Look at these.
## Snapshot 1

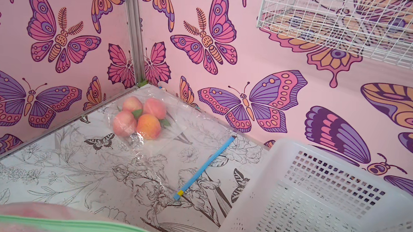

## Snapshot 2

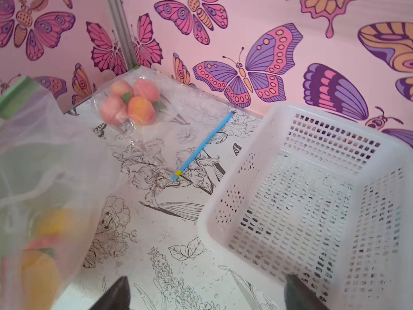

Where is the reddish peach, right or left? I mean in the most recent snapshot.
left
